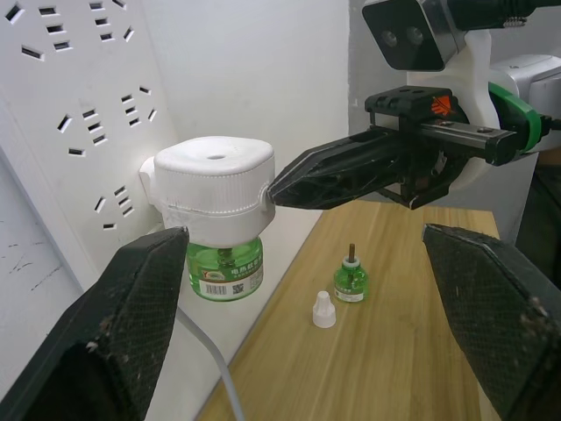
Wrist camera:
depth gap pixel (460, 217) vs pixel (105, 23) ... 16 inches
depth gap pixel (254, 171) vs pixel (498, 336) ... 4 inches
depth gap pixel (301, 157) vs pixel (128, 281) ... 4 inches
